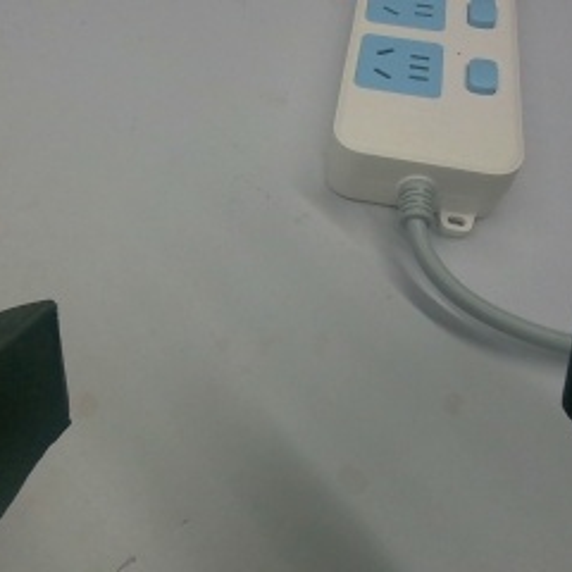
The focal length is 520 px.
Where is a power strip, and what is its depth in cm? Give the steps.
Pixel: (427, 110)
Edge pixels: (337, 117), (520, 117)
Apparent size = 520 - 337 = 183 px
Actual size ≈ 7.0 cm
Depth = focal length · actual size / apparent size = 520 · 7.0 / 183 = 19.9 cm
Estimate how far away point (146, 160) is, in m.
0.222
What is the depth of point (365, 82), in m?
0.204
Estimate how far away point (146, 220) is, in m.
0.206
